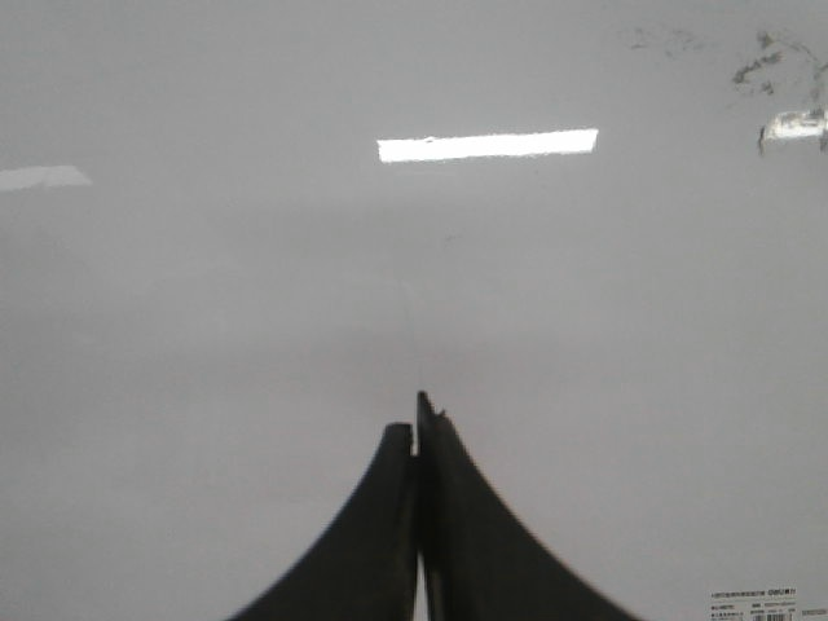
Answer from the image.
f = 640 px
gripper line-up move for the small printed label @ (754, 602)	Right: 18.6 cm, down: 21.2 cm.
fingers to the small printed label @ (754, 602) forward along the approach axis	17.6 cm.
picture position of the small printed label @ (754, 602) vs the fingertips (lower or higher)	Lower.
